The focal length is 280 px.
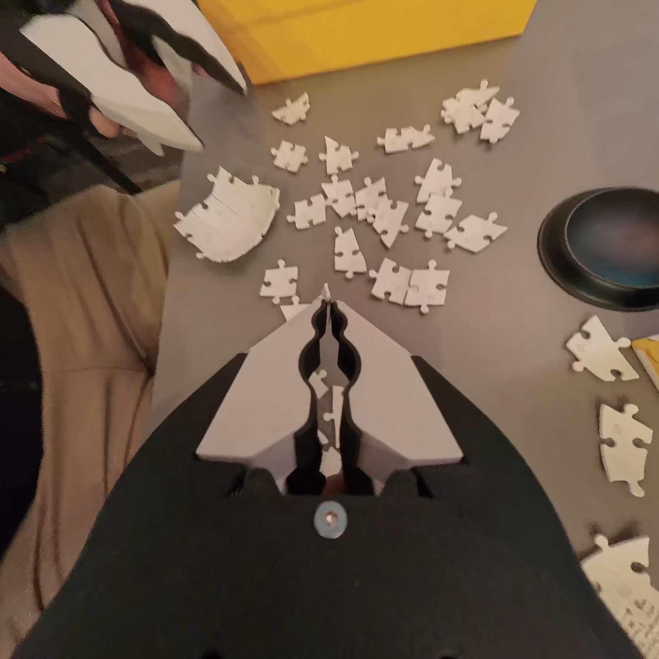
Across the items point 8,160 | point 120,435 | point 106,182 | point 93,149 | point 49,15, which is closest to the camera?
point 49,15

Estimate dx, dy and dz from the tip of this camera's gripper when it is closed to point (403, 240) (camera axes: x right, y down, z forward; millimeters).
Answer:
(59, -56, 68)

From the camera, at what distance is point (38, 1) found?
148mm

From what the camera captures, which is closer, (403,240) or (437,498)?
(437,498)

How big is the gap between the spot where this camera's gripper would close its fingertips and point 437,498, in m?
0.110

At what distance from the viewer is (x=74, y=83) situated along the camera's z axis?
0.496 feet

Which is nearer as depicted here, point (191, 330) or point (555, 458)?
point (555, 458)

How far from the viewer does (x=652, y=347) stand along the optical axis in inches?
6.11

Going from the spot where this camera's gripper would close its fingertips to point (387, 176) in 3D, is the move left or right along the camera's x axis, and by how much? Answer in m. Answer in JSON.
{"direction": "right", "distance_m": 0.050}

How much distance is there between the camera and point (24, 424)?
23.1 centimetres

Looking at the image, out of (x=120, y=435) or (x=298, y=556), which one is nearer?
(x=298, y=556)

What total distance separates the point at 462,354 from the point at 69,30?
295 mm

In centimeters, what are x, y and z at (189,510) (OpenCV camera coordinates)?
(-2.7, 3.5, 5.4)

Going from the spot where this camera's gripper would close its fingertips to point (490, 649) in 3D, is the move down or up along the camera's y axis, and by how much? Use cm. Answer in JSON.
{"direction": "down", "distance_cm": 5.8}

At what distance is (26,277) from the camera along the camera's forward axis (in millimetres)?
295

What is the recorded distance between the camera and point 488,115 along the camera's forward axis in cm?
23.0

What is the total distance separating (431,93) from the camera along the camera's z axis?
253mm

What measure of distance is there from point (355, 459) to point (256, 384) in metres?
0.035

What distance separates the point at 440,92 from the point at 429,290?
195 mm

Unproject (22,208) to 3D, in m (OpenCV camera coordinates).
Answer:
(-1.545, -0.610, 1.393)

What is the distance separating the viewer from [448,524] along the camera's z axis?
0.049 m

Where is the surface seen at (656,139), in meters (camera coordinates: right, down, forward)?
(0.236, -0.137, 0.199)

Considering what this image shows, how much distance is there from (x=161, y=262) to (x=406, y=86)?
323 mm

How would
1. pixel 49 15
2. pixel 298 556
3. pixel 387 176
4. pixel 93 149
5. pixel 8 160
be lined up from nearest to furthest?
1. pixel 298 556
2. pixel 49 15
3. pixel 387 176
4. pixel 93 149
5. pixel 8 160

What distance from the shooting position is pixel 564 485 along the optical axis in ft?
0.518

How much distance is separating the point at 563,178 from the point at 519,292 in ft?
0.320

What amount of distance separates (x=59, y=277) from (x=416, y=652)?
415mm
